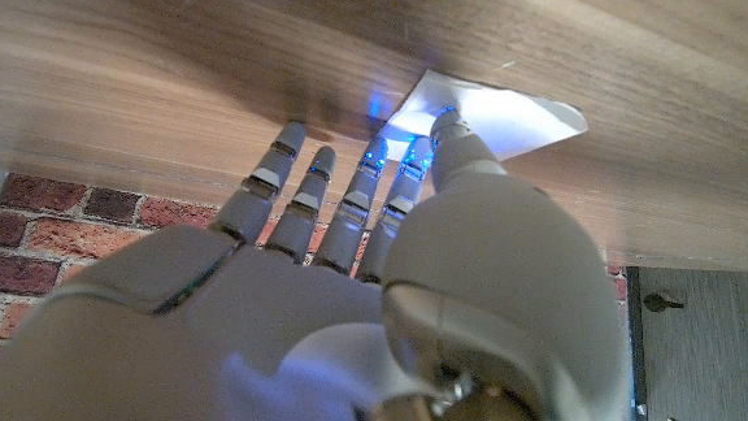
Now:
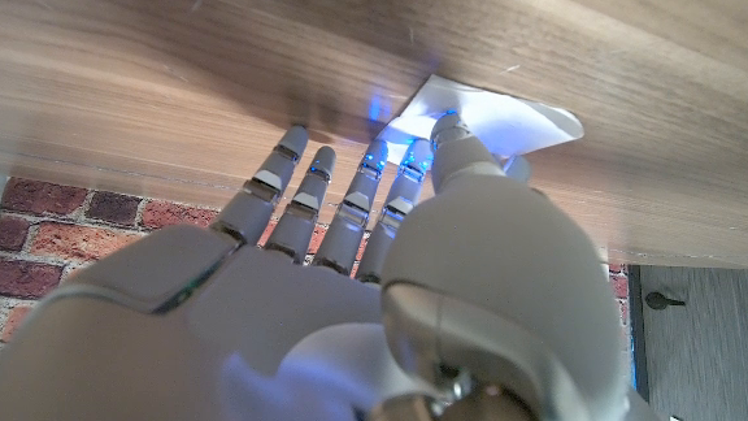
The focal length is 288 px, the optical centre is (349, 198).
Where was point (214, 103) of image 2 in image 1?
[211, 98]
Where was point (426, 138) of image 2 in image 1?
[426, 135]
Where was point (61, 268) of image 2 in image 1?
[59, 264]
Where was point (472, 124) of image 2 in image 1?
[471, 121]
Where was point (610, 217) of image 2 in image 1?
[608, 218]
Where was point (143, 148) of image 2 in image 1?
[140, 144]
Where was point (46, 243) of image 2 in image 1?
[43, 239]
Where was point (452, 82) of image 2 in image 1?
[449, 77]
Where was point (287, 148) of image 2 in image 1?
[284, 145]
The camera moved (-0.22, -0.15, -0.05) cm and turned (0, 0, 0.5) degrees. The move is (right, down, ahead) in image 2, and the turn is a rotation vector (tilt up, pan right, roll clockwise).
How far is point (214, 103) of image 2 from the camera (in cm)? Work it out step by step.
Match in image 1: (211, 98)
Lens distortion: small, but non-square pixels can throw off triangulation
Depth by eye: about 16.0 cm
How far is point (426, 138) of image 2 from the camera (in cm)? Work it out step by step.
Match in image 1: (426, 135)
Lens distortion: small
Corrected for the turn = (426, 135) rotated by (0, 0, -0.5) degrees = (425, 134)
Disparity in y = 134 - 138 = -4 px, too small to triangulate
Depth by eye: about 15.4 cm
